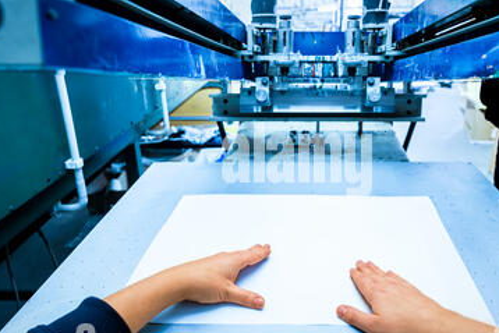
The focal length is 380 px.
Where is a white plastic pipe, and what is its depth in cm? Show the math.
Pixel: (71, 146)
Edges: (62, 70), (80, 208)
Size in the image = sqrt((80 - 62)^2 + (208 - 70)^2) = 139 px
True size ≈ 40.6 cm
Distance = focal length * true size / size in the image = 380 * 40.6 / 139 = 111.0 cm
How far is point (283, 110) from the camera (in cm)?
111.5
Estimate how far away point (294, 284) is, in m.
0.571
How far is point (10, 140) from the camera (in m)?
0.955
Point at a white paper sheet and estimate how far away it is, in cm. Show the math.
Pixel: (311, 254)
Edges: (147, 251), (459, 257)
Size in the image = sqrt((459 - 147)^2 + (257 - 251)^2) = 312 px
True size ≈ 54.1 cm
Distance = focal length * true size / size in the image = 380 * 54.1 / 312 = 65.9 cm
